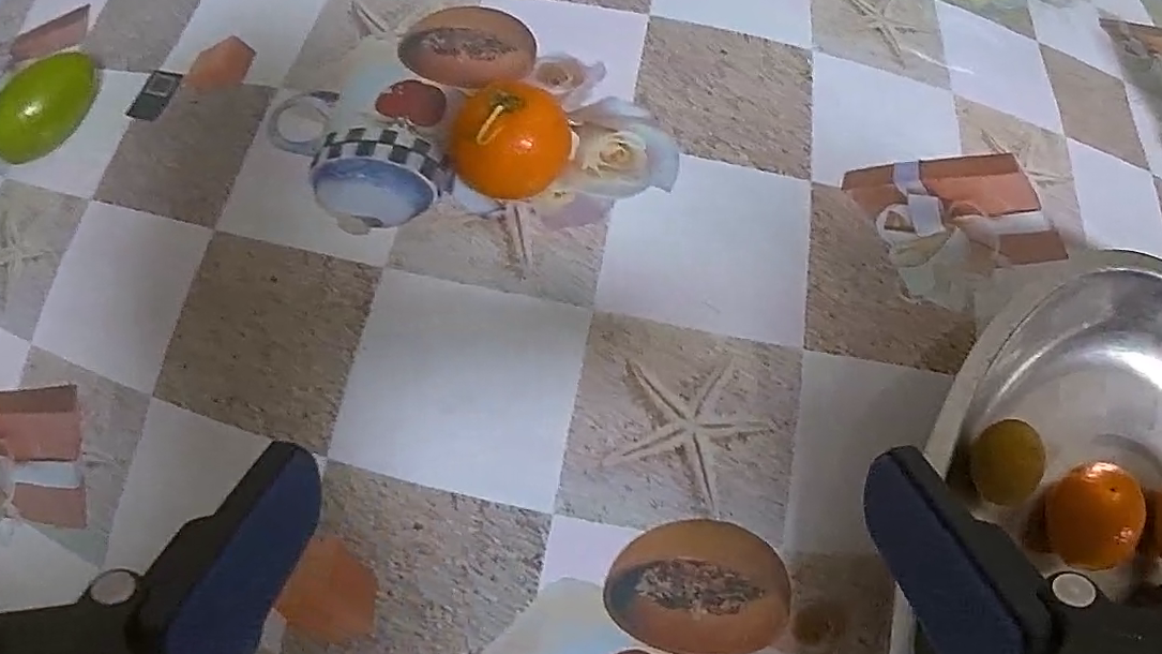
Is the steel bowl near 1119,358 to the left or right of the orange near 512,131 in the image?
right
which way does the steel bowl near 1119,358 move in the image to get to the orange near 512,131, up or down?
up
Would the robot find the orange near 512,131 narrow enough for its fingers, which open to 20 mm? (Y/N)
N.
